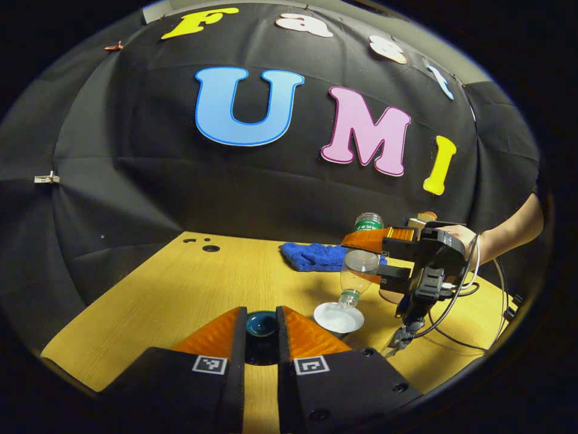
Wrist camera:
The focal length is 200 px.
20 centimetres: is the spot at pixel (336, 269) farther than that from the camera?
1) No
2) Yes
2
How much deeper does the spot at pixel (327, 202) sit in the image than the spot at pixel (363, 330)?
1) 23.3 centimetres
2) 38.7 centimetres
2
Which is nearer to the camera, would you say: the spot at pixel (395, 223) or the spot at pixel (351, 119)?
1) the spot at pixel (395, 223)
2) the spot at pixel (351, 119)
2
How distant is the spot at pixel (327, 202) from the spot at pixel (269, 336)?
1) 124.2 centimetres
2) 179.6 centimetres
3) 59.4 centimetres
4) 85.9 centimetres
3
By how much does the camera's distance to the spot at pixel (388, 316) exceed its distance to the spot at pixel (269, 336)?
1) 21.0 centimetres
2) 10.4 centimetres
1
What is the direct line distance between the spot at pixel (395, 223) and the spot at pixel (388, 316)?
1) 265.9 centimetres
2) 55.3 centimetres
3) 583.3 centimetres
4) 121.2 centimetres
2
Judging from the image, how far is the spot at pixel (351, 119) from the spot at pixel (363, 330)?
1) 65.5 centimetres
2) 203.1 centimetres
3) 115.3 centimetres
4) 37.2 centimetres
1
